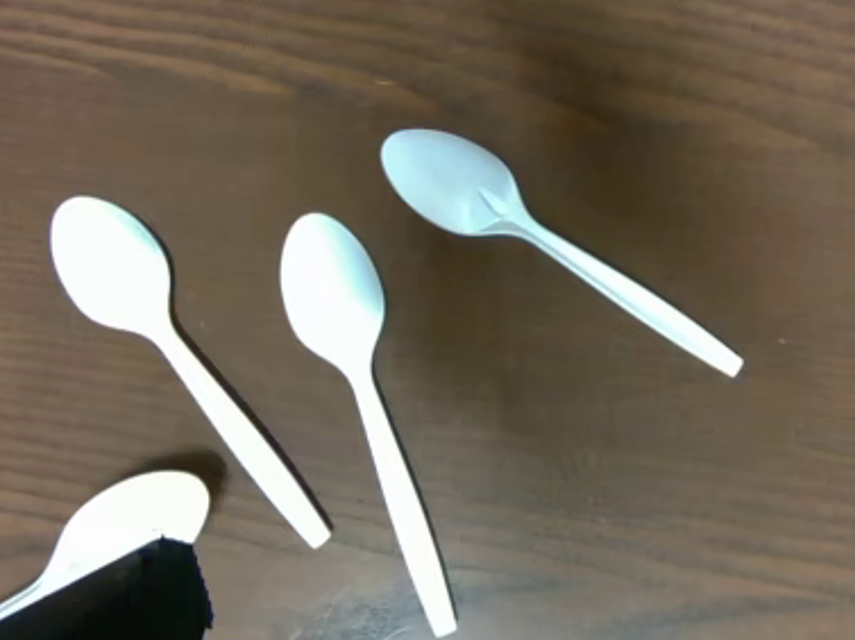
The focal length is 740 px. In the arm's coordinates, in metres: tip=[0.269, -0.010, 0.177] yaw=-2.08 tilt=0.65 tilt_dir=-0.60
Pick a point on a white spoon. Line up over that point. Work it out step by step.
White spoon: at (334, 298)
Spot straight below the gripper: (501, 504)
Offset right in the picture: about -0.066 m
Offset up in the picture: about 0.078 m
Picture right, in the arm's axes = (cos(yaw), sin(yaw)) = (cos(-2.08), sin(-2.08)) = (-0.487, -0.873)
Picture up, in the arm's axes = (-sin(yaw), cos(yaw)) = (0.873, -0.487)
Move = offset right * picture right + offset up * picture up = -0.066 * (-0.487, -0.873) + 0.078 * (0.873, -0.487) = (0.100, 0.020) m
Goal = tip + move = (0.269, -0.010) + (0.100, 0.020) = (0.369, 0.010) m
Distance to move = sqrt(0.100^2 + 0.020^2) = 0.102 m
Lined up already (within 0.02 m)? 0.102 >= 0.02, so no
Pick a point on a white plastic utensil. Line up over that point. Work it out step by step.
White plastic utensil: at (112, 264)
Spot straight below the gripper: (501, 504)
Offset right in the picture: about -0.153 m
Offset up in the picture: about 0.089 m
Picture right, in the arm's axes = (cos(yaw), sin(yaw)) = (cos(-2.08), sin(-2.08)) = (-0.487, -0.873)
Picture up, in the arm's axes = (-sin(yaw), cos(yaw)) = (0.873, -0.487)
Move = offset right * picture right + offset up * picture up = -0.153 * (-0.487, -0.873) + 0.089 * (0.873, -0.487) = (0.152, 0.090) m
Goal = tip + move = (0.269, -0.010) + (0.152, 0.090) = (0.421, 0.080) m
Distance to move = sqrt(0.152^2 + 0.090^2) = 0.177 m
Lined up already (within 0.02 m)? 0.177 >= 0.02, so no
